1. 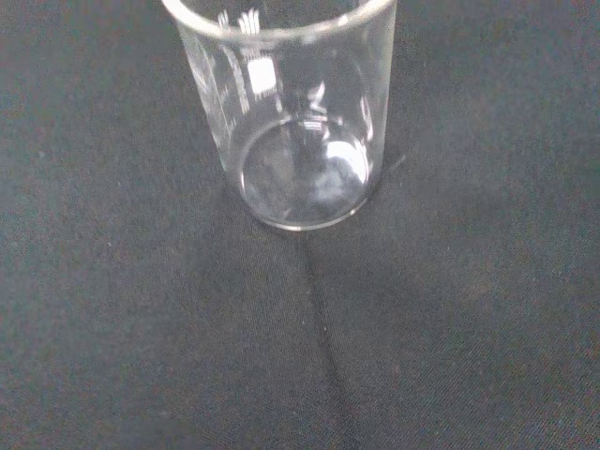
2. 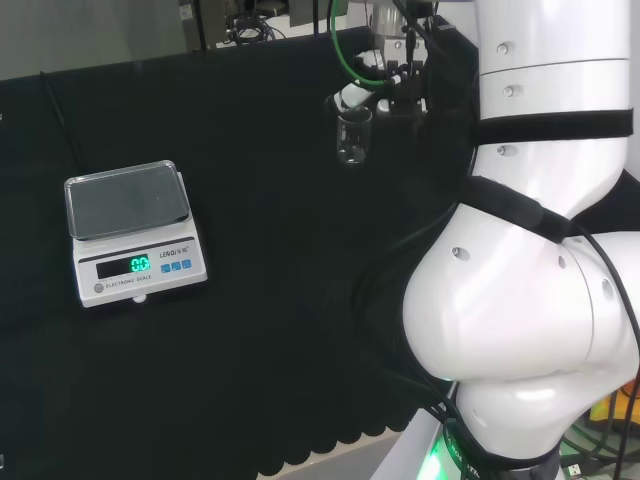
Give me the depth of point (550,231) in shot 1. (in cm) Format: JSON {"value_cm": 22.5}
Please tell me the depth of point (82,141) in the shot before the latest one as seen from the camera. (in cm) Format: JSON {"value_cm": 26.9}
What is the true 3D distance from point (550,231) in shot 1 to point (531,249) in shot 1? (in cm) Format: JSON {"value_cm": 1.2}
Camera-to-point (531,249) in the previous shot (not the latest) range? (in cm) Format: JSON {"value_cm": 22.2}
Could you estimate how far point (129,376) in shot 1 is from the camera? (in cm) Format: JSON {"value_cm": 21.0}
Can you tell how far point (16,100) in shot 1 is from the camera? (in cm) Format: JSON {"value_cm": 28.6}
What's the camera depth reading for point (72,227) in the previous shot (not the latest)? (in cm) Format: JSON {"value_cm": 24.4}
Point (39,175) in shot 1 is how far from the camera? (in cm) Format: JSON {"value_cm": 26.0}
